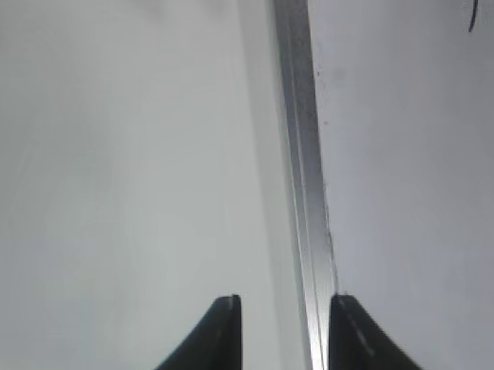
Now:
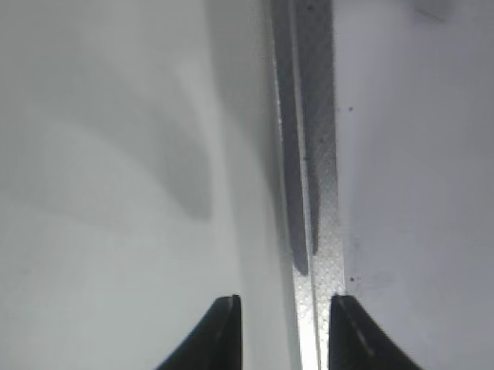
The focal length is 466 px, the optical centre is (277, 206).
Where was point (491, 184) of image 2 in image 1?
[413, 31]
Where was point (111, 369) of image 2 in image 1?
[155, 175]
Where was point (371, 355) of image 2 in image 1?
on the gripper
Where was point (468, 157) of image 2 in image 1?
[396, 11]
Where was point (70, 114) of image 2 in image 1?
out of view
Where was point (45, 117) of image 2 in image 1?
out of view
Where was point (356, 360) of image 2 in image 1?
on the gripper
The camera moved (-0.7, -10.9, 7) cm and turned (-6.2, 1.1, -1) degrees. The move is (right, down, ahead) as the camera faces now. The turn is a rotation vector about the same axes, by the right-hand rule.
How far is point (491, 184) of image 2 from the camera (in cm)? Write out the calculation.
Match in image 1: (413, 31)
Lens distortion: small
Without the rotation = (413, 31) rotated by (6.2, -1.1, 1) degrees = (413, -26)
Parallax in y = -26 - 184 = -210 px
Pixels from centre = -26 - 206 = -232 px
Depth = (focal length · move down - pixels from centre · move ahead) / parallax = (466 · (-10.9) - (-232) · 7) / (-210) = (-5079.4 - (-1624)) / (-210) = -3455.4 / (-210) = 16.5 cm
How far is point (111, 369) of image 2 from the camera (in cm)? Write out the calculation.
Match in image 1: (155, 175)
Lens distortion: small
Without the rotation = (155, 175) rotated by (6.2, -1.1, 1) degrees = (145, 121)
Parallax in y = 121 - 369 = -248 px
Pixels from centre = 121 - 206 = -85 px
Depth = (focal length · move down - pixels from centre · move ahead) / parallax = (466 · (-10.9) - (-85) · 7) / (-248) = (-5079.4 - (-595)) / (-248) = -4484.4 / (-248) = 18.1 cm
